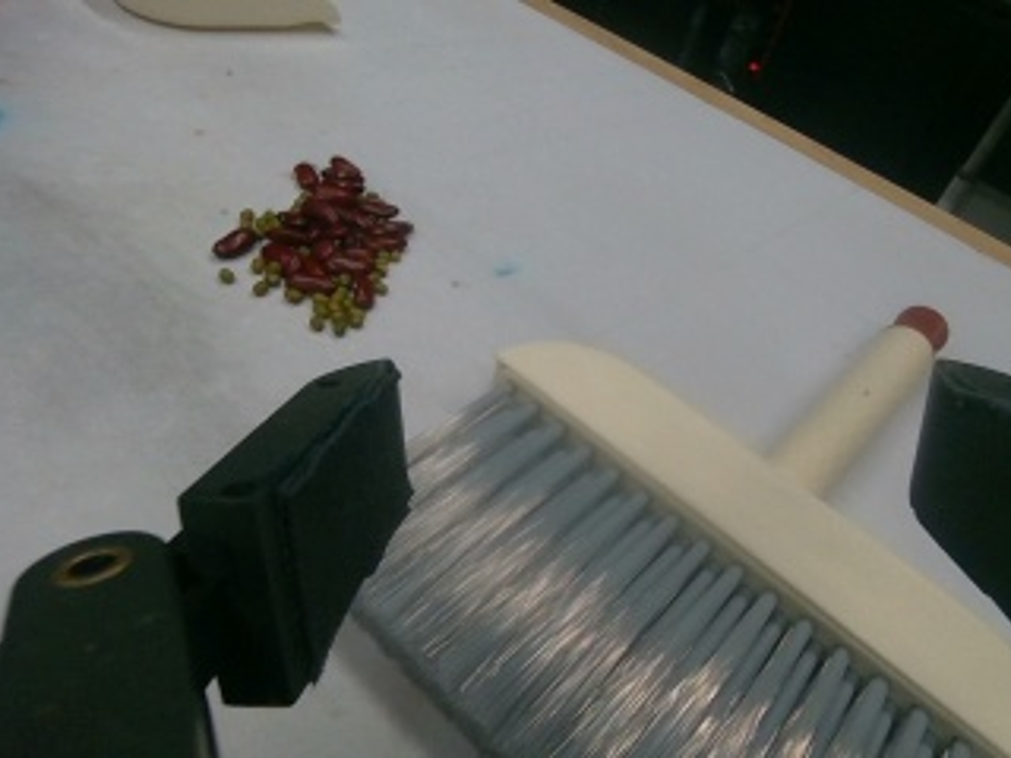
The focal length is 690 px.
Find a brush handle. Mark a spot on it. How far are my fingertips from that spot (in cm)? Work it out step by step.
Where the fingertips would meet: pixel (659, 418), depth ~ 11.2 cm
Brush handle: pixel (870, 393), depth ~ 24.1 cm
Forward = object depth - fingertip depth = 24.1 - 11.2 = 12.9 cm
Right of the fingertips ~ 8.4 cm
Down from the fingertips ~ -0.1 cm
Total distance = sqrt(forward**2 + right**2 + down**2) = sqrt(12.9**2 + 8.4**2 + (-0.1)**2) = 15.4 cm
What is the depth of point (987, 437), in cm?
8.3
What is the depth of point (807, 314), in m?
0.296
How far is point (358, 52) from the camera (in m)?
0.375
